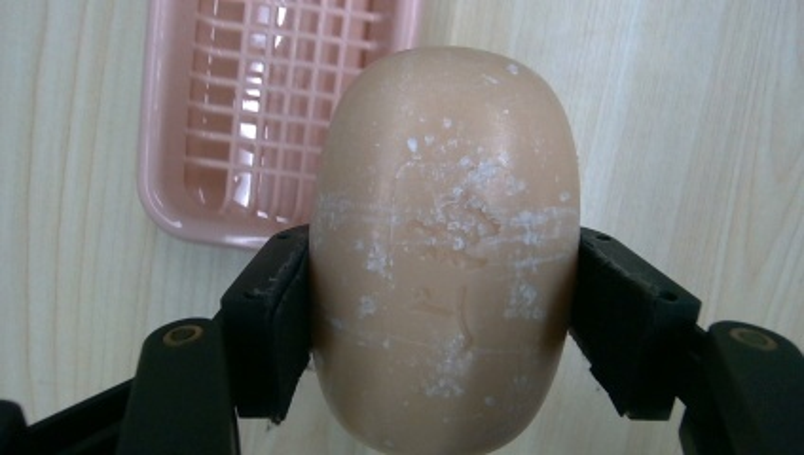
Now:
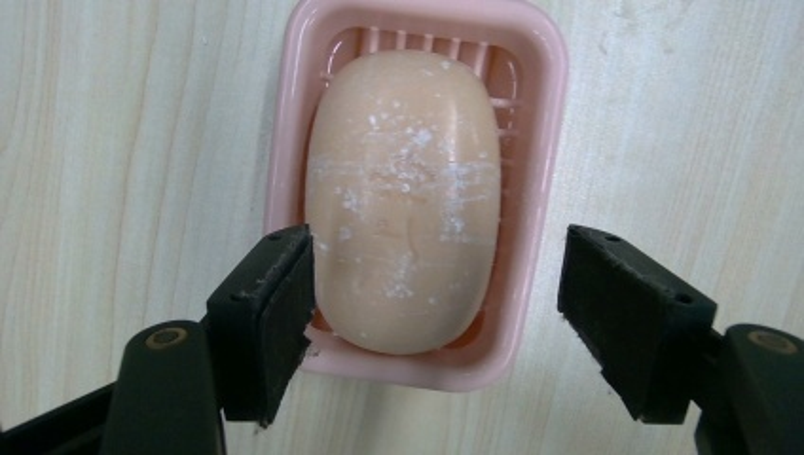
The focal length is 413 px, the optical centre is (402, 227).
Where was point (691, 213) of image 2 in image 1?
[583, 105]
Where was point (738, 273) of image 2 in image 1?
[632, 164]
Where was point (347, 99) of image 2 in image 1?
moved
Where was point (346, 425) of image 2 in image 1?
hidden
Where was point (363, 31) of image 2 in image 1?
out of view
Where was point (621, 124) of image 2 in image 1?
[510, 20]
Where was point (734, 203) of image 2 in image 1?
[624, 95]
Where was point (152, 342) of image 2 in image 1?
on the gripper
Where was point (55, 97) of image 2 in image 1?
out of view
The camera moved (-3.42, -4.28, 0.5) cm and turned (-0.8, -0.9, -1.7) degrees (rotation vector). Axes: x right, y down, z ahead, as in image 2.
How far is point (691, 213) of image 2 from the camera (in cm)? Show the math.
Same point in image 1: (583, 105)
Lens distortion: small
With the camera's turn undone = (583, 105) rotated by (0.8, 0.9, 1.7) degrees = (595, 103)
Parallax in y = 103 - 213 = -110 px
Pixels from centre = 103 - 227 = -124 px
Depth = (focal length × move down - pixels from centre × move ahead) / parallax = (413 × (-4.28) - (-124) × 0.5) / (-110) = (-1767.64 - (-62)) / (-110) = -1705.64 / (-110) = 15.5 cm
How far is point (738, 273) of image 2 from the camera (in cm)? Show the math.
Same point in image 1: (632, 164)
Lens distortion: small
With the camera's turn undone = (632, 164) rotated by (0.8, 0.9, 1.7) degrees = (643, 165)
Parallax in y = 165 - 273 = -108 px
Pixels from centre = 165 - 227 = -62 px
Depth = (focal length × move down - pixels from centre × move ahead) / parallax = (413 × (-4.28) - (-62) × 0.5) / (-108) = (-1767.64 - (-31)) / (-108) = -1736.64 / (-108) = 16.1 cm
